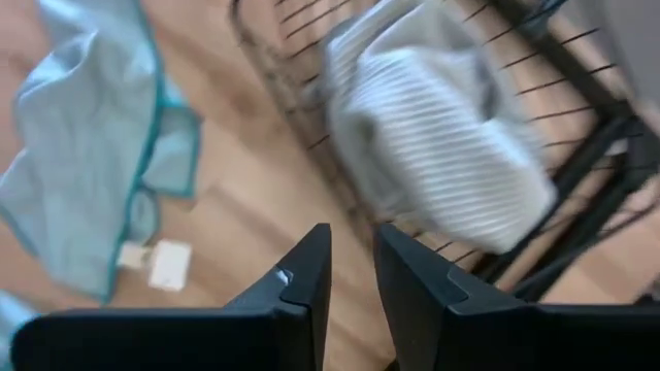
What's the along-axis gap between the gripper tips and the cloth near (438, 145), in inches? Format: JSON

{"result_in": 6.0}

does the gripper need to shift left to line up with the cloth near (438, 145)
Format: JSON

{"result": false}

